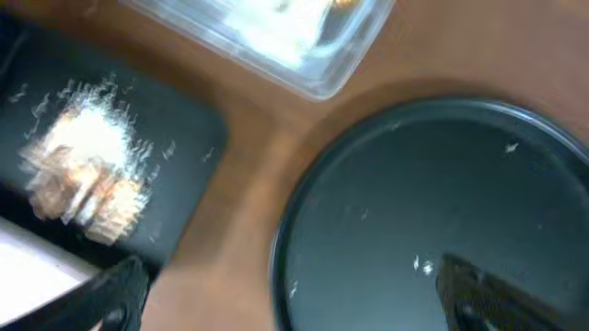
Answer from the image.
Give the horizontal offset in the image from the fingertips to the shallow black tray at pixel (184, 146). Measure in cm.
Answer: left 11.6
Please report the distance between the fingertips and the food scraps at pixel (83, 179). Measure in cm. Number only.
Answer: 29.4
Tell me the end-effector-frame translation to the foil wrapper at pixel (286, 18). Measure in cm.
Answer: left 0.8, up 7.4, forward 25.3
